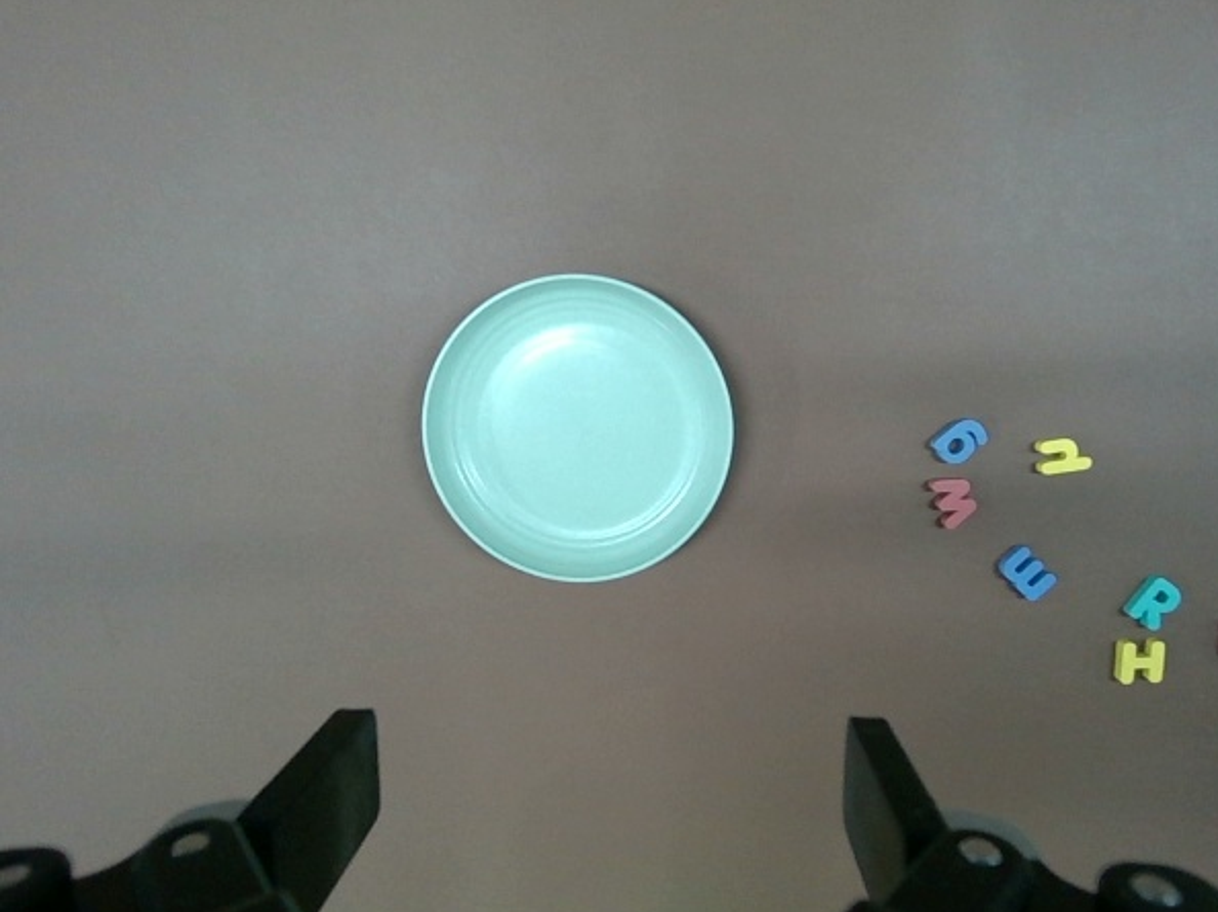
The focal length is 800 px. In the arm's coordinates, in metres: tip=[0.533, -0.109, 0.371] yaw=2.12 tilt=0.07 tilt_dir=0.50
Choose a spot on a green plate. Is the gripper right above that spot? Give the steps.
Green plate: pixel (577, 400)
Spot straight below the gripper: (649, 459)
Error right in the picture ≈ -0.047 m
Error up in the picture ≈ 0.040 m
Picture right, in the arm's axes = (cos(yaw), sin(yaw)) = (cos(2.12), sin(2.12)) = (-0.522, 0.853)
Picture up, in the arm's axes = (-sin(yaw), cos(yaw)) = (-0.853, -0.522)
Move = error right × picture right + error up × picture up = -0.047 × (-0.522, 0.853) + 0.040 × (-0.853, -0.522) = (-0.010, -0.061) m
Goal = tip + move = (0.533, -0.109) + (-0.010, -0.061) = (0.523, -0.170) m
Length of the move = √((-0.010)² + (-0.061)²) = 0.062 m
Lined up (within 0.02 m)? 0.062 ≥ 0.02, so no
